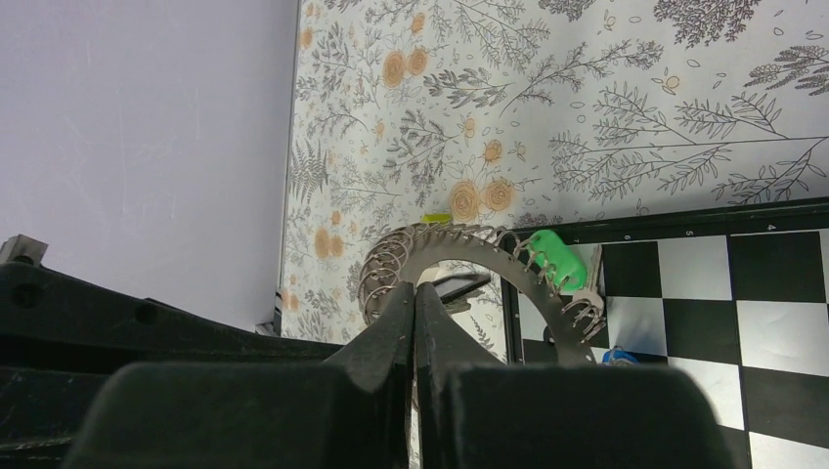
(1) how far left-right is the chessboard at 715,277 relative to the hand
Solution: Right: 16.7 cm
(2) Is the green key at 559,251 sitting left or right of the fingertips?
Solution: Right
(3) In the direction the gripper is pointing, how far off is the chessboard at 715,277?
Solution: 5.3 cm
